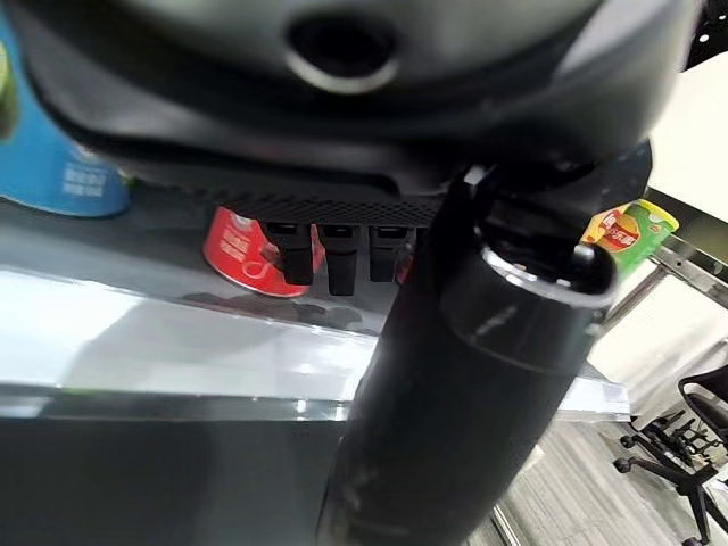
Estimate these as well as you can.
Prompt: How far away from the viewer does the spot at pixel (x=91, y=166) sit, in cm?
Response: 16.5

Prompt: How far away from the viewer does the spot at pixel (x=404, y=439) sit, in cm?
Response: 6.7

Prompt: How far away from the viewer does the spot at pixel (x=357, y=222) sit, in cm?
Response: 9.0

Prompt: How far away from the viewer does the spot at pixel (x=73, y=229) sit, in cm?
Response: 17.8

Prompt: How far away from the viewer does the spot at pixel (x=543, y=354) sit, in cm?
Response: 5.4

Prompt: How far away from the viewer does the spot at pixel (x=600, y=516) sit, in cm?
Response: 112.7

